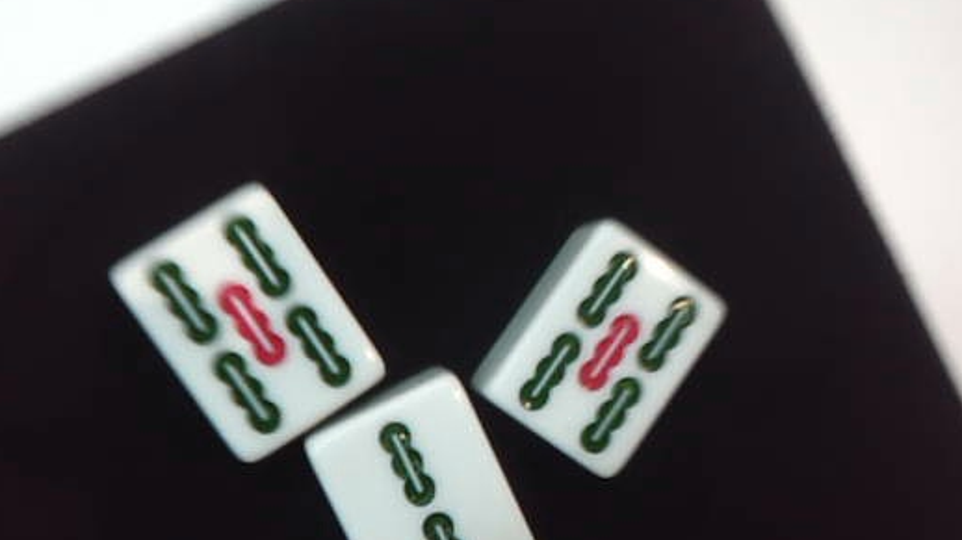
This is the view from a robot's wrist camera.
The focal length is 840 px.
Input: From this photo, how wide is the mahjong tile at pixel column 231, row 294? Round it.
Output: 3 centimeters, roughly.
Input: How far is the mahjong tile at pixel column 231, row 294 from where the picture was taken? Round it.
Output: Depth: 16 centimeters.
